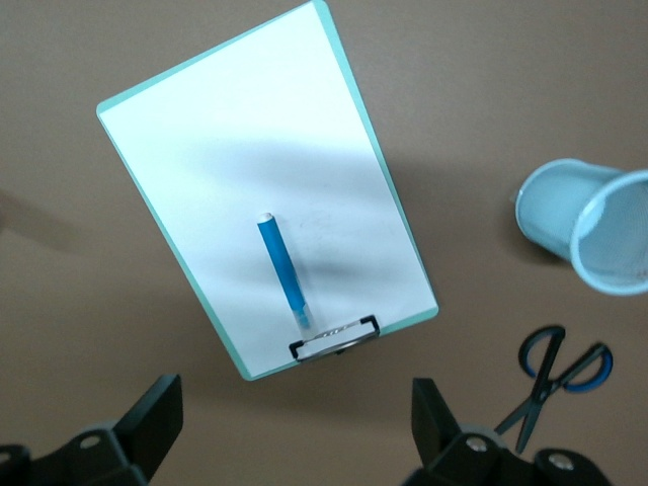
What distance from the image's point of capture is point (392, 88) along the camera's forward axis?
338 mm

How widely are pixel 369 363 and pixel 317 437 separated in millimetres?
115

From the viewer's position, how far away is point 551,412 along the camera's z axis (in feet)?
1.42

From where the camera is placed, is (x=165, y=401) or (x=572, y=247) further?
(x=572, y=247)

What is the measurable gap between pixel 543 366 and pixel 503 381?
43 millimetres

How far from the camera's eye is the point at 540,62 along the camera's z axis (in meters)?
0.33

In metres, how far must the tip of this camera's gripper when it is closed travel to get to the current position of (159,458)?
0.06

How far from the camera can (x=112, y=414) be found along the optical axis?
0.45 m

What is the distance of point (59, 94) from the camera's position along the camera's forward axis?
34.5 centimetres

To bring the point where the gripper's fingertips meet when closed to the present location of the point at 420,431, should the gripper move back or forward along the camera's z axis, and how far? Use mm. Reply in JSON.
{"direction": "back", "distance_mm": 29}

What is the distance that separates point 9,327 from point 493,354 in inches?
20.40

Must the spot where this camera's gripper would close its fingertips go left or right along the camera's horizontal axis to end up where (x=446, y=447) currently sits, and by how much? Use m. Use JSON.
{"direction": "right", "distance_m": 0.045}

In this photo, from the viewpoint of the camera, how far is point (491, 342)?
409 millimetres

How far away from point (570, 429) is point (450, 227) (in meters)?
0.28

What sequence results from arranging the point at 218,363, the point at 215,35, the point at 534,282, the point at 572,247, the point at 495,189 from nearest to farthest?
the point at 572,247, the point at 215,35, the point at 495,189, the point at 534,282, the point at 218,363

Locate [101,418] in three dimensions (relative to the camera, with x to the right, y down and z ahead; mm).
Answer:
(-261, 202, 450)

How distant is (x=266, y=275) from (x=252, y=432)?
198 mm

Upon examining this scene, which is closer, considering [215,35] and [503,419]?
[215,35]

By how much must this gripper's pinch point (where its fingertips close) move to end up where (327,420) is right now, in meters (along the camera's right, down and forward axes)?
(0.012, 0.140, 0.280)

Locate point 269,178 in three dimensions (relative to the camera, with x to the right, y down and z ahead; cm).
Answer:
(-5.2, -6.1, 36.1)

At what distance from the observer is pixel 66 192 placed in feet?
1.22

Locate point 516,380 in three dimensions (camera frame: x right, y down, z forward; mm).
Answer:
(207, 147, 422)

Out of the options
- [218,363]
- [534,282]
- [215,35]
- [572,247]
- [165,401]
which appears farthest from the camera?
[218,363]

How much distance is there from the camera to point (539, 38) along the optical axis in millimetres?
324

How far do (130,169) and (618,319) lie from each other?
1.656 ft

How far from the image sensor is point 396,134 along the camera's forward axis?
0.35m
